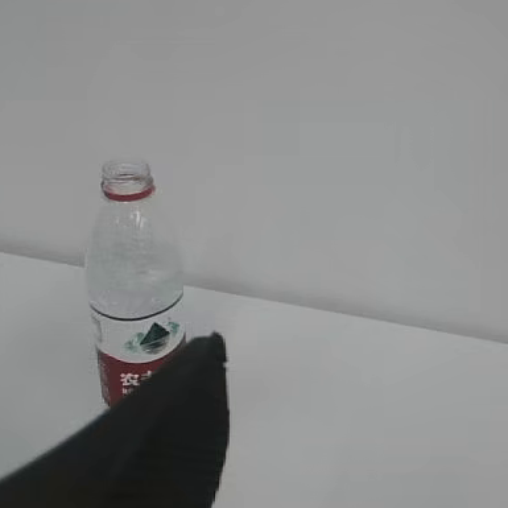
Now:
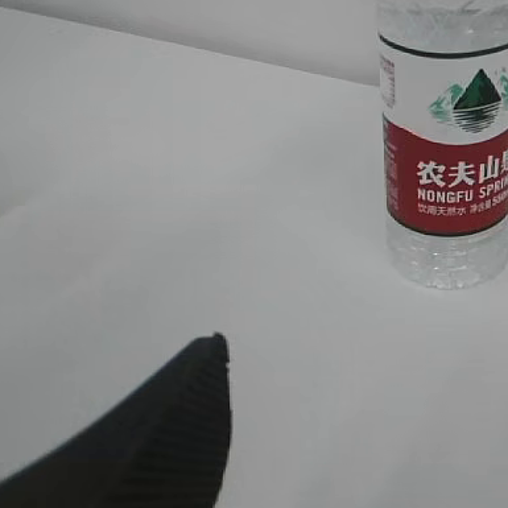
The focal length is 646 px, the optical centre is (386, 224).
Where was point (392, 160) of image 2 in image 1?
[103, 371]
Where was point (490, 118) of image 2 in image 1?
[164, 344]
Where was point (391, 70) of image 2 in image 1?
[98, 323]
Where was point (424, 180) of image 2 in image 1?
[125, 383]
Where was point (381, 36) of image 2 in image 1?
[92, 306]
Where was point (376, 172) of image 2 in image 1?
[93, 352]
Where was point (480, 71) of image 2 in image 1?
[154, 323]
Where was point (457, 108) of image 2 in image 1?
[142, 344]
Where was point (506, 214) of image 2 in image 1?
hidden
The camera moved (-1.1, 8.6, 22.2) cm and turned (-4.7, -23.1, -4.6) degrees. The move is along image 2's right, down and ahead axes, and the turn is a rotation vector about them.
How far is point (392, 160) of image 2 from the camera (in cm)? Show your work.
Match in image 1: (103, 371)
Lens distortion: small
Without the rotation = (103, 371) rotated by (4.7, 23.1, 4.6) degrees = (374, 295)
Parallax in y = 295 − 160 = 135 px
Pixels from centre = 295 − 224 = 71 px
Depth = (focal length × move down − pixels from centre × move ahead) / parallax = (646 × 8.6 − 71 × 22.2) / 135 = (5555.6 − 1576.2) / 135 = 3979.4 / 135 = 29.5 cm
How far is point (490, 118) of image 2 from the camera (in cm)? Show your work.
Match in image 1: (164, 344)
Lens distortion: small
Without the rotation = (164, 344) rotated by (4.7, 23.1, 4.6) degrees = (427, 278)
Parallax in y = 278 − 118 = 160 px
Pixels from centre = 278 − 224 = 54 px
Depth = (focal length × move down − pixels from centre × move ahead) / parallax = (646 × 8.6 − 54 × 22.2) / 160 = (5555.6 − 1198.8) / 160 = 4356.8 / 160 = 27.2 cm
